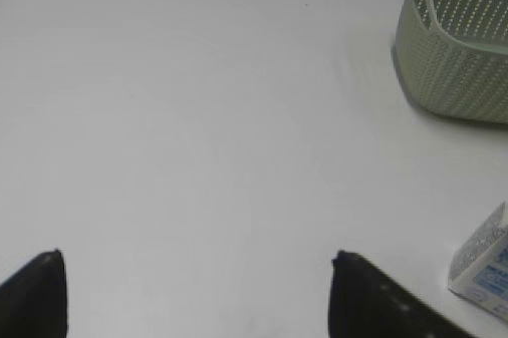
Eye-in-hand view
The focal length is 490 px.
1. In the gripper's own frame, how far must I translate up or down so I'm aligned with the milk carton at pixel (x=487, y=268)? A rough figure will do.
down by 11 cm
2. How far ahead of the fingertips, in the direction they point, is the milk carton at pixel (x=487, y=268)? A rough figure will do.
approximately 18 cm
